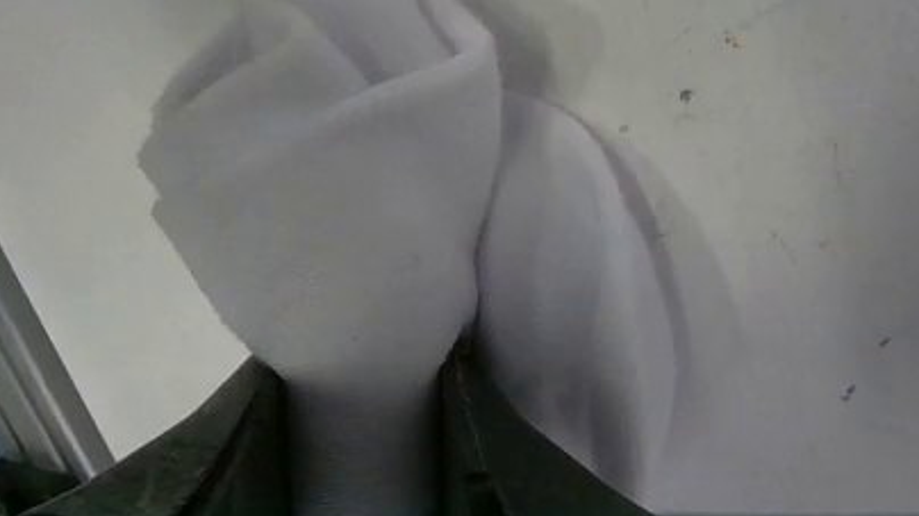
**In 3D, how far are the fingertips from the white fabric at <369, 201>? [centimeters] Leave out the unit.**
4.4

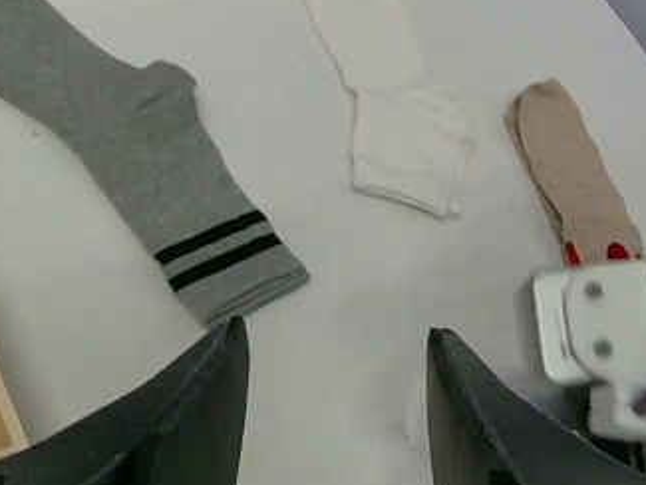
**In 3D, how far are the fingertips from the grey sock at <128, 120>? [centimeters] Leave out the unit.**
39.8

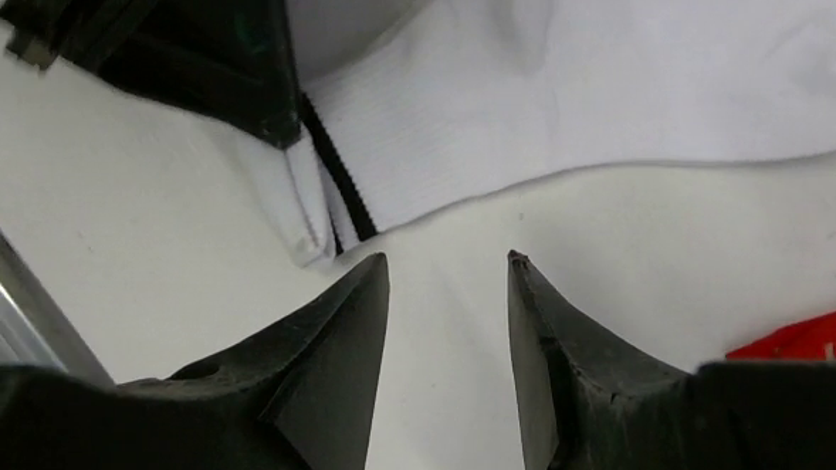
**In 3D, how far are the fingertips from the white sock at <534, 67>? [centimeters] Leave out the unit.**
11.9

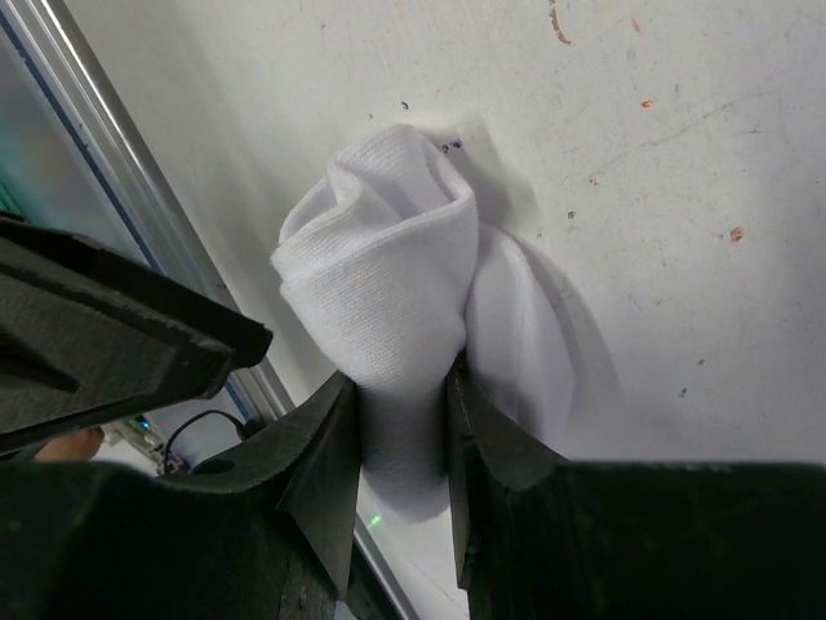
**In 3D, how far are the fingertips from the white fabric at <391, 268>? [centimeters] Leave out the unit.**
4.8

